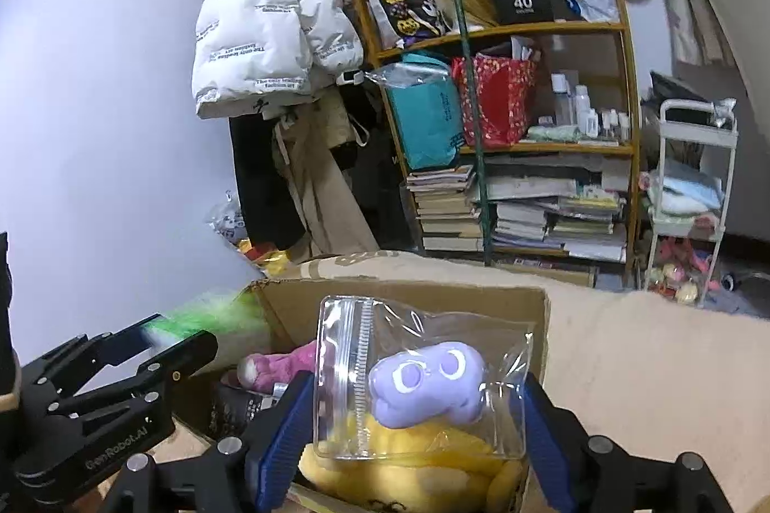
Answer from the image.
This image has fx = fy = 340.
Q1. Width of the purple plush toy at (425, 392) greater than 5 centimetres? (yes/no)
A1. No.

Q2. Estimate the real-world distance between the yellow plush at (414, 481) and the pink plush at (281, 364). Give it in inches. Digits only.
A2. 5.4

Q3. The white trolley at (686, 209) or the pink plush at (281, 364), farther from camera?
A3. white trolley

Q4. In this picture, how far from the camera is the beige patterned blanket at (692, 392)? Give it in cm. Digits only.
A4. 21.1

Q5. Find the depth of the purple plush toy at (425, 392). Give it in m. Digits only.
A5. 0.110

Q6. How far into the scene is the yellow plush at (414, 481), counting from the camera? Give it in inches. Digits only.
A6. 4.9

